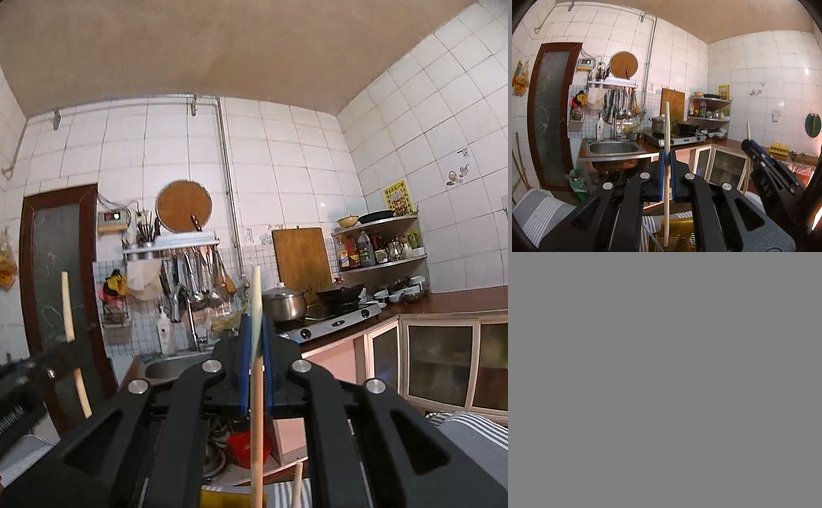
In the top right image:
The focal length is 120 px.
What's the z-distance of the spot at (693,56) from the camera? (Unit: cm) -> 197.4cm
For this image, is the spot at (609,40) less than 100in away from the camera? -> yes
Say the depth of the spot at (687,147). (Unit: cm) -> 125.9cm
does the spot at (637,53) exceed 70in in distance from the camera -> no
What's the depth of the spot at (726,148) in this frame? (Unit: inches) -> 53.5in
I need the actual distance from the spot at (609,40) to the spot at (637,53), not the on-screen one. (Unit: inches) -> 17.0in
